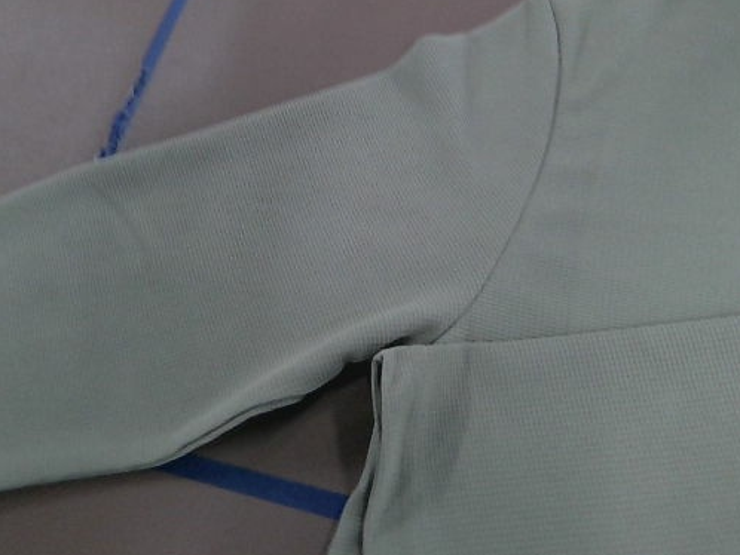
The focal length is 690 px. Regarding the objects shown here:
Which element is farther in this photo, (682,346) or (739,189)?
(739,189)

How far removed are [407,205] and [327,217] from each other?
39 mm

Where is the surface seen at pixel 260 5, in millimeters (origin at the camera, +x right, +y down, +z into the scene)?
(-63, -158, 393)

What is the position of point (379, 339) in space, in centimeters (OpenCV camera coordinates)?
(0.4, 2.7, 29.9)

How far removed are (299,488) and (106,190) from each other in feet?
0.596

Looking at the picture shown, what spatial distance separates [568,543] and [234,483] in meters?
0.131

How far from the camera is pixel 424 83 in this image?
0.358m

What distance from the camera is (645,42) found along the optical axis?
0.357 m

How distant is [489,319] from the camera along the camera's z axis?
0.984ft

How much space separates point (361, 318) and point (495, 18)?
18.6 centimetres

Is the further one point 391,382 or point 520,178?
point 520,178

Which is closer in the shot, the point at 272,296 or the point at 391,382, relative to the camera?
the point at 391,382

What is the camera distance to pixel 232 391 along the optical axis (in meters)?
0.296

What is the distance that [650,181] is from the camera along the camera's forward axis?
322 millimetres

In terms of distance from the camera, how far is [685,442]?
0.272 metres

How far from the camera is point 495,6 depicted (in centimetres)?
37.6

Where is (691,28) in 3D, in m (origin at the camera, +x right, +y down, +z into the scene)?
(0.164, -0.127, 0.358)

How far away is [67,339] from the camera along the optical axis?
31.3 centimetres

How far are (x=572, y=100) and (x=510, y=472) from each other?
18.6 centimetres

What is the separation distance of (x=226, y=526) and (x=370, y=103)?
0.705 feet

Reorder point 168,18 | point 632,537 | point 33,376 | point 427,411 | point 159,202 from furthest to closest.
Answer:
point 168,18
point 159,202
point 33,376
point 427,411
point 632,537

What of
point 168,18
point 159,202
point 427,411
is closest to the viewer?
point 427,411

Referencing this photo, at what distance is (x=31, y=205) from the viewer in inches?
13.63
